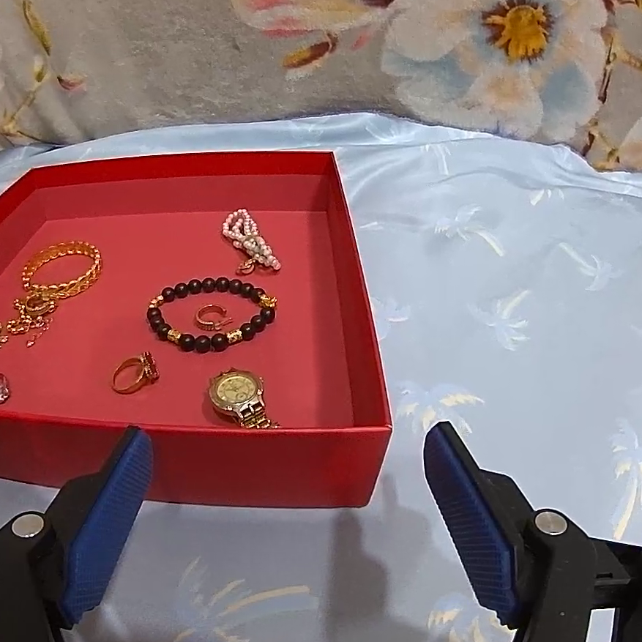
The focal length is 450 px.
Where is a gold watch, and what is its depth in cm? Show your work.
Position in the image: (234, 392)
Endpoints: (216, 410), (262, 394)
Apparent size = sqrt((262 - 216)^2 + (410 - 394)^2) = 49 px
Actual size ≈ 2.0 cm
Depth = focal length * actual size / apparent size = 450 * 2.0 / 49 = 18.4 cm
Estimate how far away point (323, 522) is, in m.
0.153
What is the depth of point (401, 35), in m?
0.346
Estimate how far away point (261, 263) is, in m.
0.280
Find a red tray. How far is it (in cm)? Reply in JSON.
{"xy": [153, 214], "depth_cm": 33.7}
